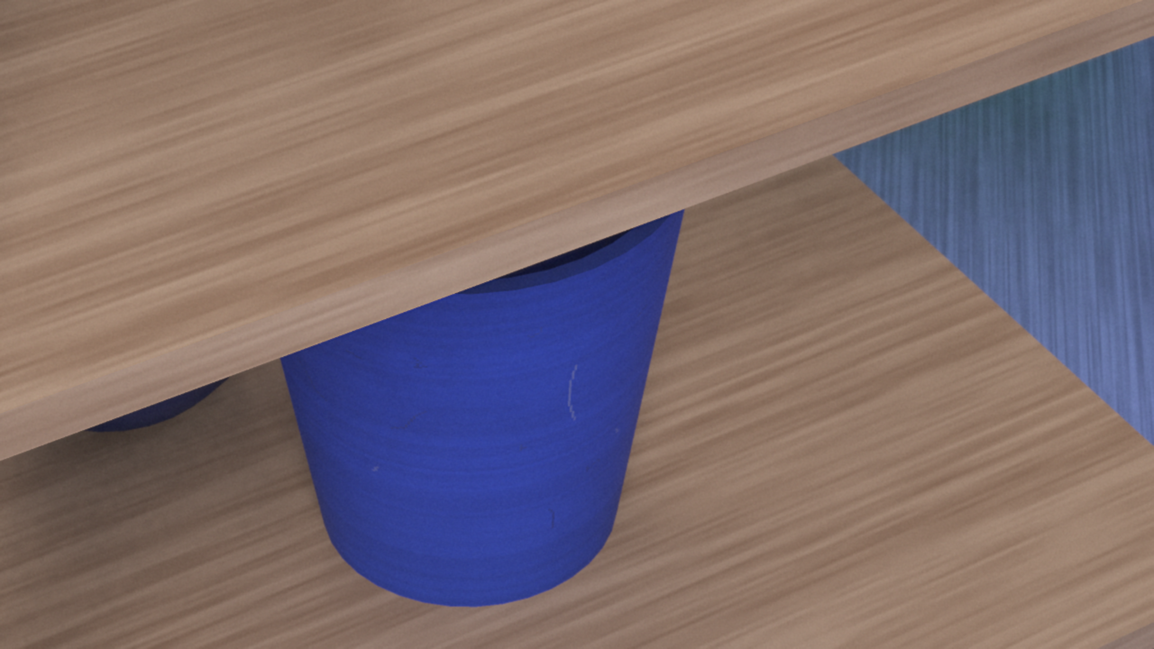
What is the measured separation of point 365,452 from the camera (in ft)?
1.54

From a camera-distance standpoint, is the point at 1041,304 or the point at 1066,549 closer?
the point at 1066,549

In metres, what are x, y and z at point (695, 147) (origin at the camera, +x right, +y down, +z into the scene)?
(0.015, -0.022, 0.374)

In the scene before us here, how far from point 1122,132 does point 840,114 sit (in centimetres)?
24.0

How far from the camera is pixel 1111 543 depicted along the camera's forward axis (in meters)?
0.51

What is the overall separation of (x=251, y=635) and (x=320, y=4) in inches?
5.19

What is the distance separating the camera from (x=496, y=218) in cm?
36.2

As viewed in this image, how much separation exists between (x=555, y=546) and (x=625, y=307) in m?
0.05

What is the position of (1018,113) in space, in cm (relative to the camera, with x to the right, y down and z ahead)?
(9.0, -4.3, 61.3)

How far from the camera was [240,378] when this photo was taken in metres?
0.54

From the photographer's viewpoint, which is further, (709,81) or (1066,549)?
(1066,549)

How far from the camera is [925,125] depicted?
1.998 feet

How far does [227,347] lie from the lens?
0.35 metres

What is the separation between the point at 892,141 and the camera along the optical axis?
1.984 feet

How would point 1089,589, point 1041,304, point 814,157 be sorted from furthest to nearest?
1. point 1041,304
2. point 1089,589
3. point 814,157

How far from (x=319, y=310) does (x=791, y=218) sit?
0.769 ft

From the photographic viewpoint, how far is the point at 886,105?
384 millimetres

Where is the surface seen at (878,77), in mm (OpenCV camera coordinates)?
(39, -32, 386)

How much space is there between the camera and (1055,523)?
0.51m

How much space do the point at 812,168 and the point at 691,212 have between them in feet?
0.09

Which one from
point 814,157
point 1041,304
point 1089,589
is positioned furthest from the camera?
point 1041,304

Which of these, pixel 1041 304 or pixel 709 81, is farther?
pixel 1041 304

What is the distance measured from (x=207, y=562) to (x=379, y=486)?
0.04 metres
